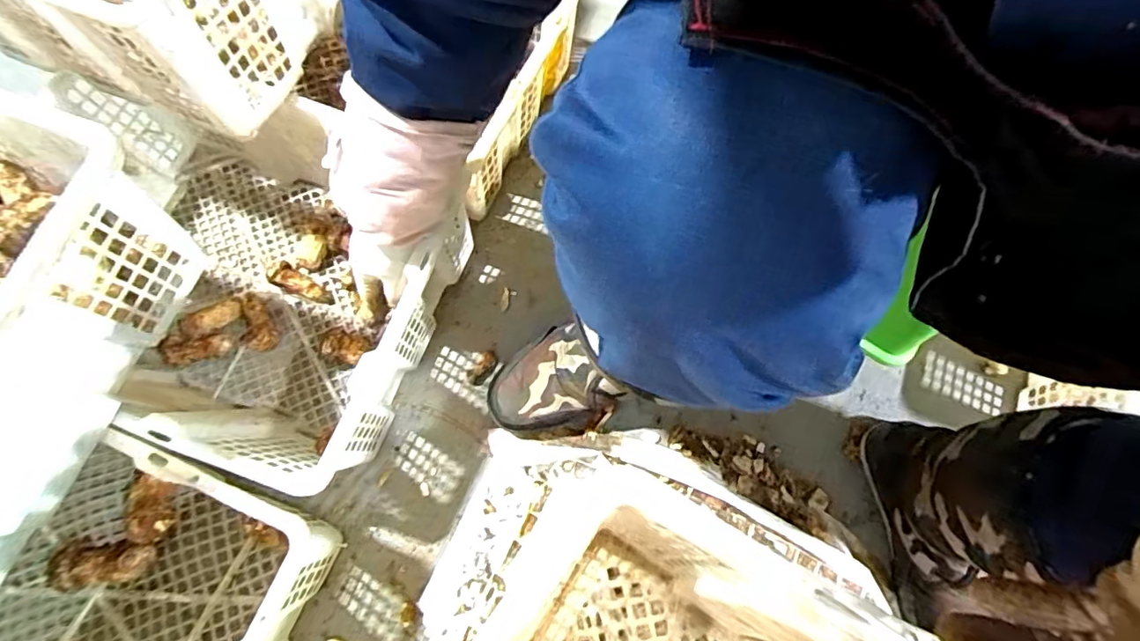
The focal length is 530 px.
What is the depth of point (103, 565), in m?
0.546
